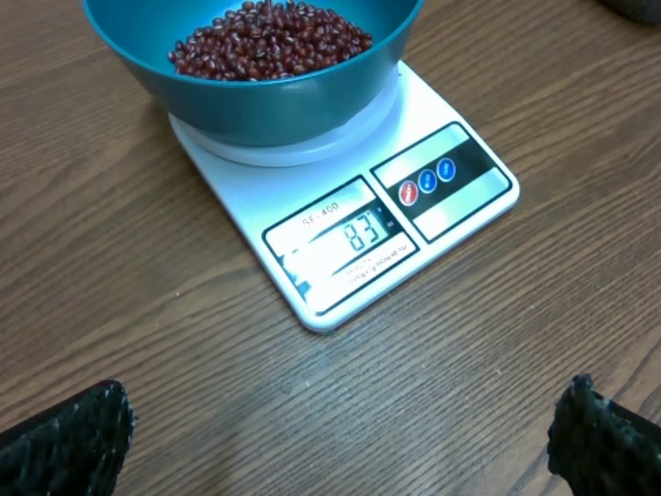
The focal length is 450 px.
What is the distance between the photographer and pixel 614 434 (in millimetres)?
76

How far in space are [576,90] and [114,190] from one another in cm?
32.2

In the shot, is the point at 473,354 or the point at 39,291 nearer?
the point at 473,354

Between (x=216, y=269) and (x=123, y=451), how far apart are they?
0.164 meters

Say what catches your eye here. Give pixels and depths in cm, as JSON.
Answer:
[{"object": "scale", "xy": [362, 226], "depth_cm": 24.5}]

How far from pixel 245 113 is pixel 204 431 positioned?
150mm

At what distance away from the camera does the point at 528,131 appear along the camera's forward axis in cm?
29.7

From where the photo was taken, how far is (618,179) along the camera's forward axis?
278mm

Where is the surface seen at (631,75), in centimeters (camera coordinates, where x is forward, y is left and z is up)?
(32.0, -22.4, 12.9)

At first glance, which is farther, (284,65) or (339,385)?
(284,65)

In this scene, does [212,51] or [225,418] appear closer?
[225,418]

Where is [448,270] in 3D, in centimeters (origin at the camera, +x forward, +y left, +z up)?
(25.2, -6.7, -1.3)

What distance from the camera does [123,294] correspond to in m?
0.250

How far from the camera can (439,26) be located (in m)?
0.347

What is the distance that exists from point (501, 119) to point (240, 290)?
20.8cm

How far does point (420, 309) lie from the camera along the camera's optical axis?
242 millimetres

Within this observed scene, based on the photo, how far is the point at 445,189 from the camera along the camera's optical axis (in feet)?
0.839

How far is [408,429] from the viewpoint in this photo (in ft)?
0.705
